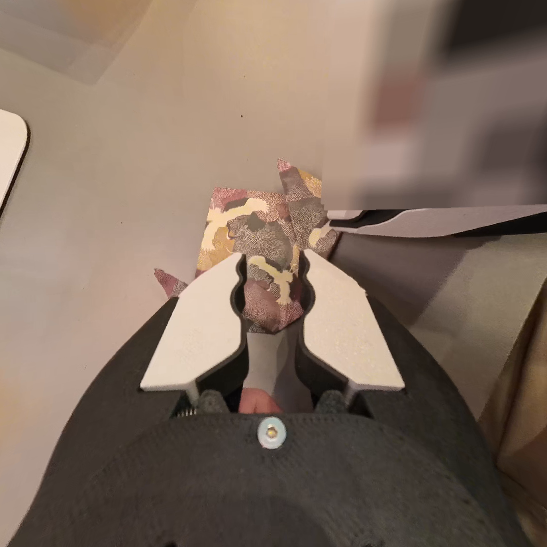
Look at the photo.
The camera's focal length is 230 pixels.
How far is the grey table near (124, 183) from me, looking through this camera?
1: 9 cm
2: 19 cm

2: 19 cm

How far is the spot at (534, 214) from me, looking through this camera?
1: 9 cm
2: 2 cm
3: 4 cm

1: 9 cm

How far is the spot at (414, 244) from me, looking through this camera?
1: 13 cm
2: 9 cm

1: 13 cm

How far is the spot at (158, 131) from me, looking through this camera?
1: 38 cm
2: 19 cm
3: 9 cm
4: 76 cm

2: 19 cm

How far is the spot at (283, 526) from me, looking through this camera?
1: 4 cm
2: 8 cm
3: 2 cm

1: 4 cm

